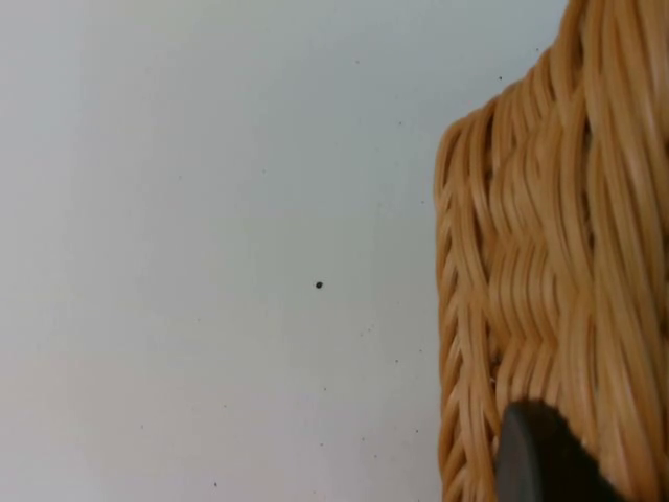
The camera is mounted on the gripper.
(1) Need depth of point (178, 234) from the camera. I need it in millimeters. Reply in plain English.
Solution: I'd estimate 203 millimeters.
(2) the camera and point (424, 84) more than 580 millimeters apart? Yes or no?
Solution: no
(3) Checking: how far is point (64, 449) from my camera right now? I need it in millimeters. Reply in plain English.
Solution: Around 186 millimeters.
(4) Estimate depth: point (194, 311). I need it in millimeters. Reply in plain English.
Solution: About 202 millimeters.
(5) is point (203, 359) further away than 130 millimeters from cam
Yes or no?
Solution: yes
